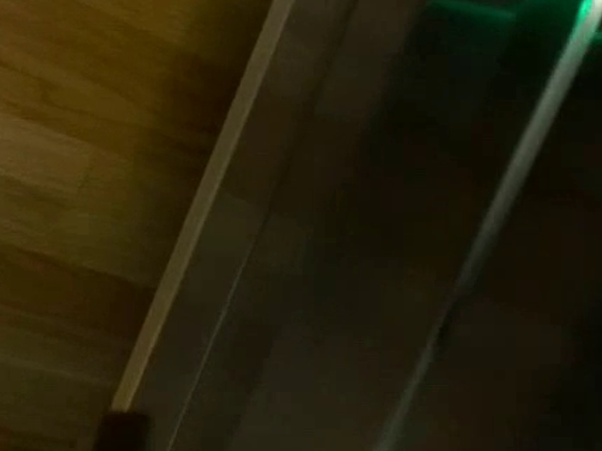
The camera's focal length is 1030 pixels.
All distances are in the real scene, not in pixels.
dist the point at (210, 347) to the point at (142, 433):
56.5 centimeters
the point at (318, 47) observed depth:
72.4 centimeters
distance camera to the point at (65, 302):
98.8 centimeters
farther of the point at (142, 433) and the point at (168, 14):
The point at (168, 14)
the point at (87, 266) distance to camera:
99.0 centimeters
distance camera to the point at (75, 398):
101.6 centimeters
